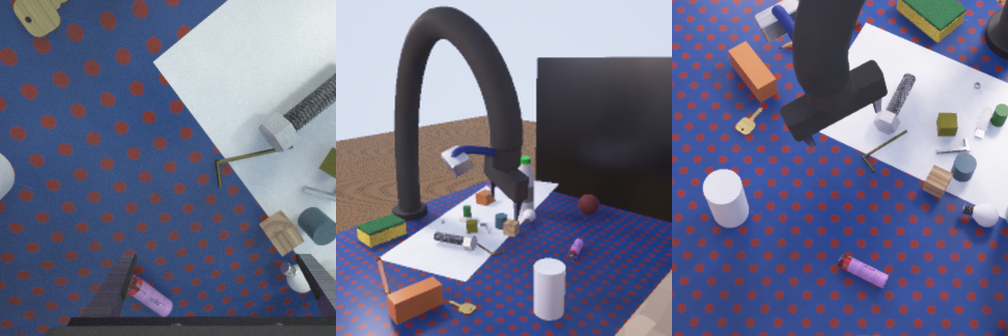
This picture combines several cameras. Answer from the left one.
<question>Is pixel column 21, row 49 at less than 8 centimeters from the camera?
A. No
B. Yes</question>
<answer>A</answer>
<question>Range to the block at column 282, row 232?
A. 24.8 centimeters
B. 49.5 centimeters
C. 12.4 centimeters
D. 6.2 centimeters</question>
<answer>A</answer>
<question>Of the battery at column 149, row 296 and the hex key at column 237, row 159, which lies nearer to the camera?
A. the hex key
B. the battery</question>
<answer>A</answer>
